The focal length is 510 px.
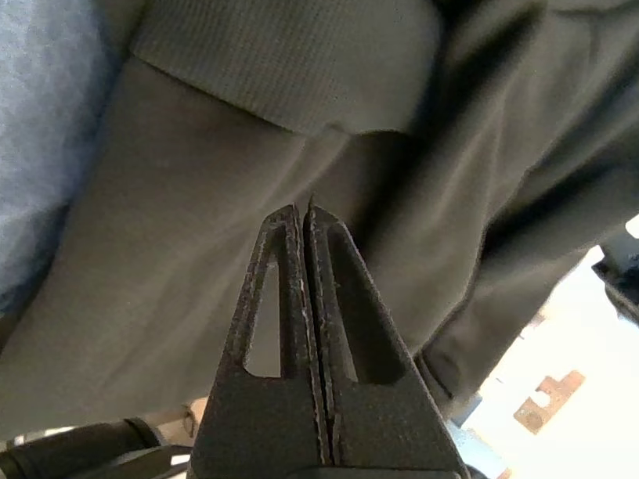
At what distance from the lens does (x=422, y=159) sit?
0.678ft

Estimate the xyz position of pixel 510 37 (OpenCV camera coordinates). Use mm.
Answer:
(66, -70, 185)

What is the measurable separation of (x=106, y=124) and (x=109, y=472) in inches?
14.37

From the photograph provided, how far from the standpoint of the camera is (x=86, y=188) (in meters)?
0.167

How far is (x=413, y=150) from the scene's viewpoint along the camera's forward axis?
21.3 centimetres

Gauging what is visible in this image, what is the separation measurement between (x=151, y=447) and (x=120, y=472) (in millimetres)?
47

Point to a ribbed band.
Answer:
[287, 38]

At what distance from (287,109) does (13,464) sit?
41.1 centimetres

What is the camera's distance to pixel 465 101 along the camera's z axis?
0.196m

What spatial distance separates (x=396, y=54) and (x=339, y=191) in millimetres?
60

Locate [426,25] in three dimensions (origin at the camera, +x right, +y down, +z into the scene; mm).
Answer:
(37, -76, 186)

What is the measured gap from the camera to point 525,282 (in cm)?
34.7

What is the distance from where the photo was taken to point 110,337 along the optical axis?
19.3 centimetres

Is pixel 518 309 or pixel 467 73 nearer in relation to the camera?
pixel 467 73

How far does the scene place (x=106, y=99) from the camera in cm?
17.1

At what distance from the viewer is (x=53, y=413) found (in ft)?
0.671

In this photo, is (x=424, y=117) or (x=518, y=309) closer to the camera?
(x=424, y=117)

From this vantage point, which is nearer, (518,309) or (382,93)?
(382,93)
